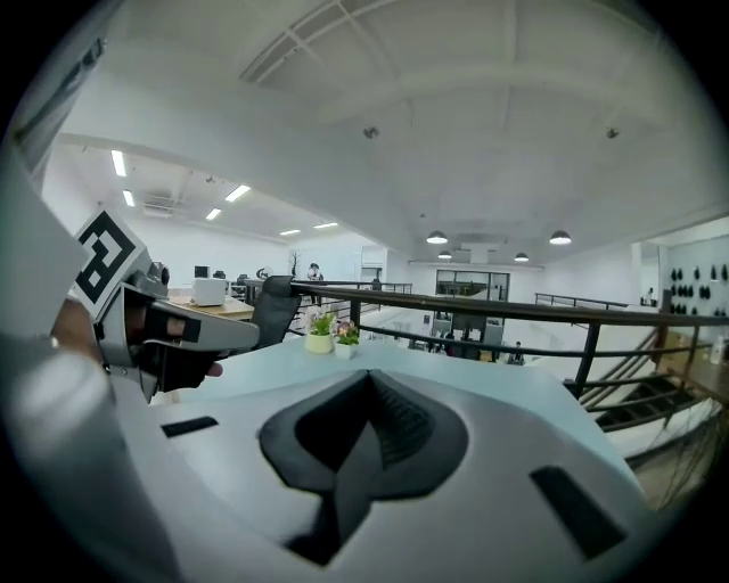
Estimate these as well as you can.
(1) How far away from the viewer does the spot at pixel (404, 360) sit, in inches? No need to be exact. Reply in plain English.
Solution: The spot at pixel (404, 360) appears at a camera distance of 27 inches.
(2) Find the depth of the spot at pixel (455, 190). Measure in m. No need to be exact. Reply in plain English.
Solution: The range from the camera to the spot at pixel (455, 190) is 3.45 metres.
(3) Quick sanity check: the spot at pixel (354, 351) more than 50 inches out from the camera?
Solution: No.
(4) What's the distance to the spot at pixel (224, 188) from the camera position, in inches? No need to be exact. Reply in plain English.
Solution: In camera coordinates, the spot at pixel (224, 188) has a depth of 127 inches.
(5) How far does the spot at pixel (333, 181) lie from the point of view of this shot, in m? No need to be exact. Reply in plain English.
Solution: From the lens, the spot at pixel (333, 181) is about 2.59 metres away.
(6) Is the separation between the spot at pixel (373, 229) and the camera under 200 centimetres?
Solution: No.
